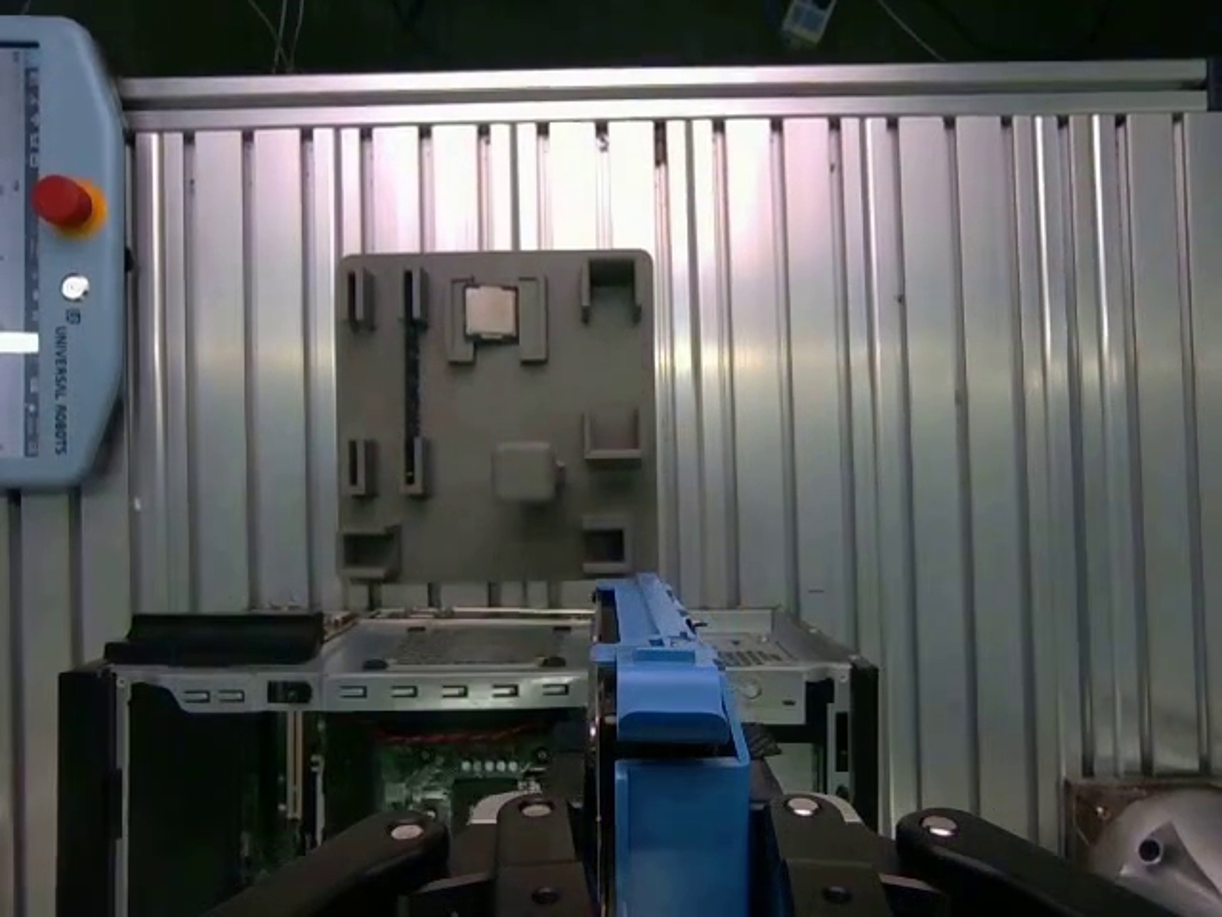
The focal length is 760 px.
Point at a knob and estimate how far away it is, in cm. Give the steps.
Pixel: (62, 199)
Edges: (63, 176), (63, 228)
Span in pixels = 228 - 176 = 52 px
True span ≈ 3.1 cm
Depth = focal length · true span / span in pixels = 760 · 3.1 / 52 = 45.3 cm
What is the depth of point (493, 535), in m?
0.50
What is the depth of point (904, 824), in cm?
11.3
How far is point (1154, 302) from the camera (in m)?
0.52
